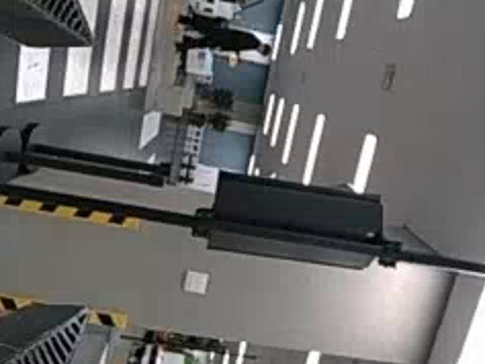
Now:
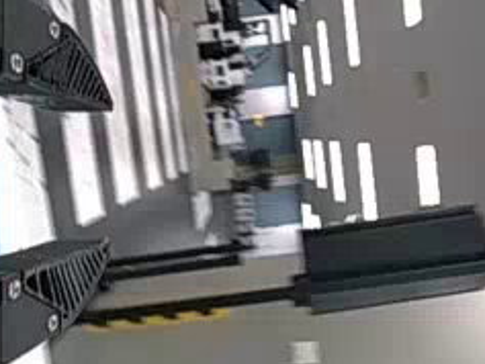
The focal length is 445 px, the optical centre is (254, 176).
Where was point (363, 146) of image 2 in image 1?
[321, 118]
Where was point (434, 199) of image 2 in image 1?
[361, 186]
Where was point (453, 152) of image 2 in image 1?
[392, 150]
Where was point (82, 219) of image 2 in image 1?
[19, 97]
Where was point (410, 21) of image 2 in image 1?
[401, 13]
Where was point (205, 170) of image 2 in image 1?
[164, 92]
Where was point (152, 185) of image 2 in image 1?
[104, 87]
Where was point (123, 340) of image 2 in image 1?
[31, 222]
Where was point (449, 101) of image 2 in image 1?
[406, 100]
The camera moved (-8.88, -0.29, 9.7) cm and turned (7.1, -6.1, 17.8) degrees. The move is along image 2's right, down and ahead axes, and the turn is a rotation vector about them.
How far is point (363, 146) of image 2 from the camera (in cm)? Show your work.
Match in image 1: (321, 118)
Lens distortion: small
With the camera's turn undone = (321, 118) rotated by (-7.1, 6.1, -17.8) degrees = (356, 147)
Parallax in x = 356 − 363 = -7 px, too small to triangulate
Depth by eye ≈ 658.0 cm
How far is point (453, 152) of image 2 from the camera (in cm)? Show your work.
Match in image 1: (392, 150)
Lens distortion: small
With the camera's turn undone = (392, 150) rotated by (-7.1, 6.1, -17.8) degrees = (438, 155)
Parallax in x = 438 − 453 = -15 px
Pixels from centre = 438 − 254 = 184 px
Depth = (focal length × move right − pixels from centre × move ahead) ÷ parallax = (445 × (-8.88) − 184 × 9.7) ÷ (-15) = (-3951.6 − 1784.8) ÷ (-15) = -5736.4 ÷ (-15) = 382.4 cm
